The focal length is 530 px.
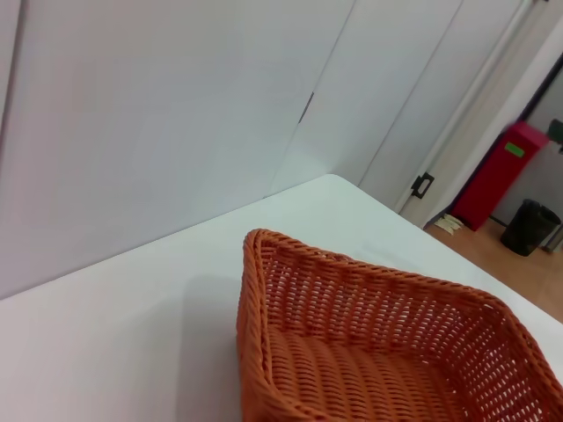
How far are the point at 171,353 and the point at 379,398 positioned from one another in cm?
19.2

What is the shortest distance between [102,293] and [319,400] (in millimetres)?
210

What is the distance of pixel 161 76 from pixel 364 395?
0.326 m

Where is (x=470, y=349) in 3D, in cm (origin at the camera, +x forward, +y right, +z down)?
(54.4, 19.6, 13.7)

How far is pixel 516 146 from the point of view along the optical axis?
2950 mm

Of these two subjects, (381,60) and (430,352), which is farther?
(381,60)

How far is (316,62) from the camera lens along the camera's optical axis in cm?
63.2

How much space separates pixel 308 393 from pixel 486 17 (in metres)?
1.093

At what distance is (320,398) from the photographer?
459mm

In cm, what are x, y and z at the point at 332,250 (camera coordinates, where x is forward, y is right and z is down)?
(71.1, 7.6, 4.9)

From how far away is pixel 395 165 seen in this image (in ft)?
4.346

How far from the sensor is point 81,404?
380 millimetres

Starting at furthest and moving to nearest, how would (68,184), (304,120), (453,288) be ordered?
(304,120) > (453,288) > (68,184)

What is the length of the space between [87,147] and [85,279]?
138 mm

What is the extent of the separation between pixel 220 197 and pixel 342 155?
363mm

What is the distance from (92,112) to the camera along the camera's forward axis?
386 millimetres

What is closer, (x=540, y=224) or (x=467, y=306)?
(x=467, y=306)

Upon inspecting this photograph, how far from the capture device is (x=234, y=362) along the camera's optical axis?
1.539ft

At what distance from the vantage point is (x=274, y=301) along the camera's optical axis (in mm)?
505

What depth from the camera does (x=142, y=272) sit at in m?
0.519

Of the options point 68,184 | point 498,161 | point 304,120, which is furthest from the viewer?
point 498,161

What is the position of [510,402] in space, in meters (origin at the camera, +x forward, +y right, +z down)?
(0.487, 0.212, 0.170)

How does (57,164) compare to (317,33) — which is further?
(317,33)
